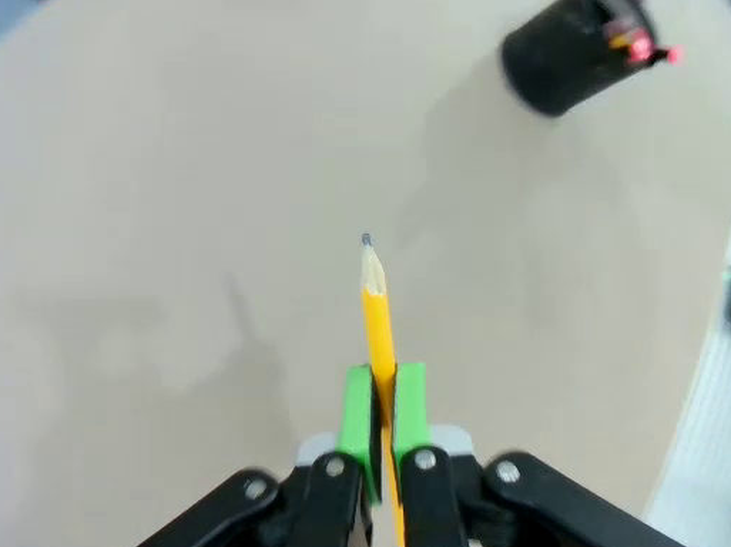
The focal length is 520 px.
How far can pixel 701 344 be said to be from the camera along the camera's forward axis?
17.31 inches

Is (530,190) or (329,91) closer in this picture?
(329,91)

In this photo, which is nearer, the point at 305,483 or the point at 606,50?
the point at 305,483

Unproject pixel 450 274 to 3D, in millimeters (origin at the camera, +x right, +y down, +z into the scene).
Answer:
(55, 1, 332)

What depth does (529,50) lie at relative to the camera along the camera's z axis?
0.349m

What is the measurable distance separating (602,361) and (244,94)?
1.069 feet

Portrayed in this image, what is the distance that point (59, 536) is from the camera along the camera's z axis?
0.710 ft

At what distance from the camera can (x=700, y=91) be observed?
0.515 m

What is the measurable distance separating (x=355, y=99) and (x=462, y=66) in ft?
0.320

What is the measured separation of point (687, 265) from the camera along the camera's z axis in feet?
1.459

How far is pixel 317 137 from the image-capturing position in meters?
0.308

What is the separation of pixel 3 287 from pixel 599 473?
0.426 meters

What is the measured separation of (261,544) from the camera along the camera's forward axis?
9.8cm

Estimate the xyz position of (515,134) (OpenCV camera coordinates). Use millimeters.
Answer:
(114, -106, 373)

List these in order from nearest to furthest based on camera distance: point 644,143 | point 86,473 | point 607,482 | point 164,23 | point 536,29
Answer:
point 86,473
point 164,23
point 536,29
point 607,482
point 644,143

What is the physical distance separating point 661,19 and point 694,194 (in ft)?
0.758

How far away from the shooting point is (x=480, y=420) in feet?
1.068

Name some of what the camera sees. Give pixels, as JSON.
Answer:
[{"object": "pencil", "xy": [376, 321]}]
